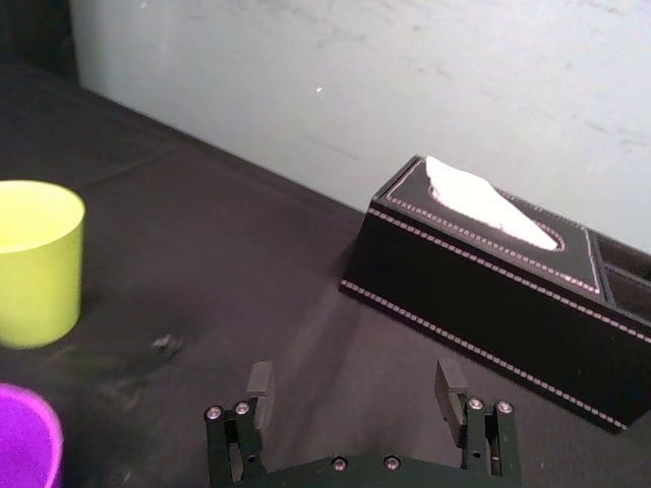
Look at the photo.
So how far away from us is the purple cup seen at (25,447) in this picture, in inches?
5.9 inches
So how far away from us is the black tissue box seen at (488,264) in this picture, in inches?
10.9 inches
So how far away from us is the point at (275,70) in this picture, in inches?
28.0 inches
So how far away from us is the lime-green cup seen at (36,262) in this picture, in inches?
7.7 inches
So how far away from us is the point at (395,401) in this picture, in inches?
10.7 inches
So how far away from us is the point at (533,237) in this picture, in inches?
12.1 inches
